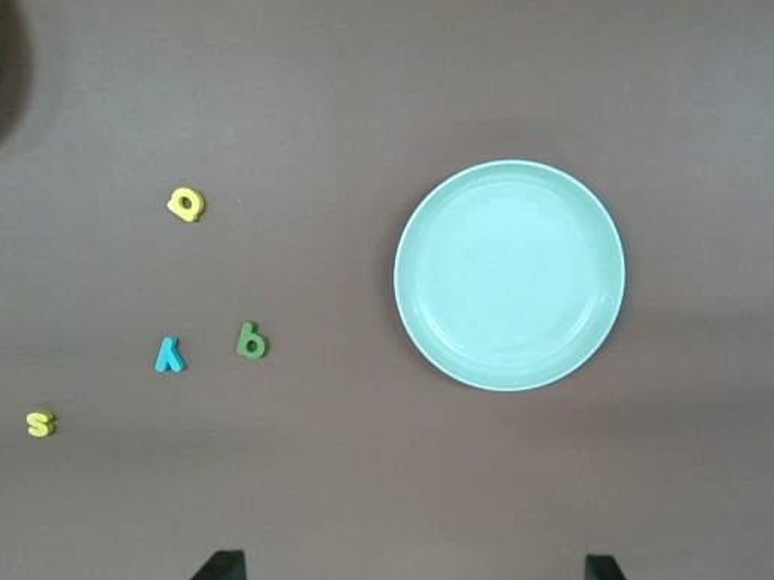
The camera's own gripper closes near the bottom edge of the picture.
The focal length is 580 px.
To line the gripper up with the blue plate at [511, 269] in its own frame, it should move 6.2 cm right and 9.7 cm up.
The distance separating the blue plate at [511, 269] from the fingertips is 38.0 cm.
